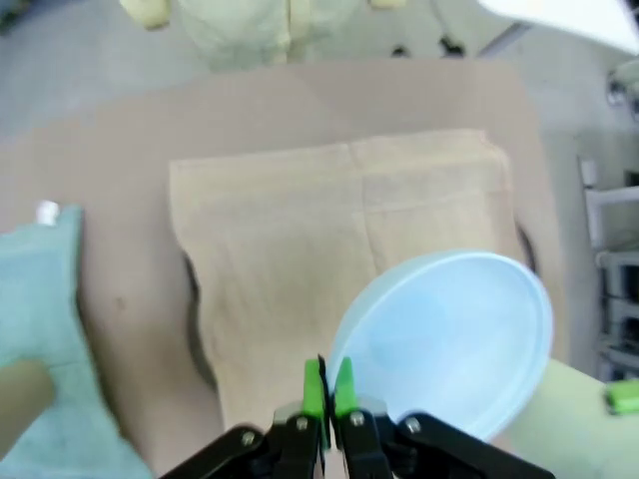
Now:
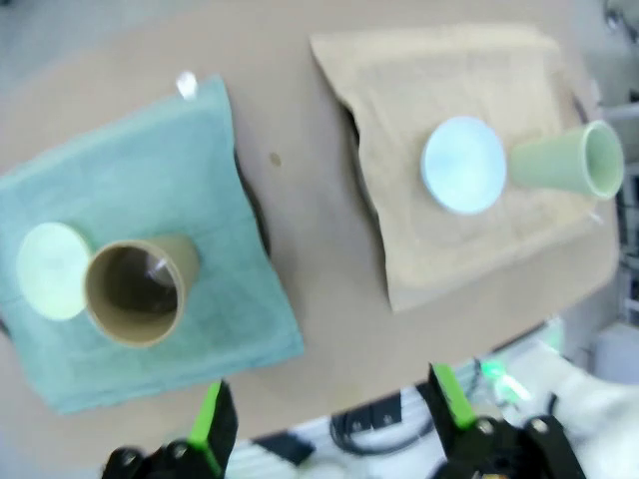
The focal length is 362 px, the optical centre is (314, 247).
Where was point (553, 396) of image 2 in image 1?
out of view
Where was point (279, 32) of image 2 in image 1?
[133, 156]
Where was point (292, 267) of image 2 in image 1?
[137, 413]
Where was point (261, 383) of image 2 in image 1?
out of view
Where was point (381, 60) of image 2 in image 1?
[247, 192]
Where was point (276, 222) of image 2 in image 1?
[119, 368]
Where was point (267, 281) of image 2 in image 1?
[107, 425]
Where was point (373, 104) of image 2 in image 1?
[228, 249]
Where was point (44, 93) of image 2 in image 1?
out of view
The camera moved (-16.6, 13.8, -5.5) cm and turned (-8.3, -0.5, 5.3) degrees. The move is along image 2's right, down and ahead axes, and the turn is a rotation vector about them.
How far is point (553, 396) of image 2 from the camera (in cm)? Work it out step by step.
Match in image 1: out of view, so can't triangulate
Depth ≈ 51.4 cm
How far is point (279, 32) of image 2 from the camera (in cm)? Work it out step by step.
Match in image 1: (133, 156)
Lens distortion: too large to triangulate
Depth ≈ 40.2 cm
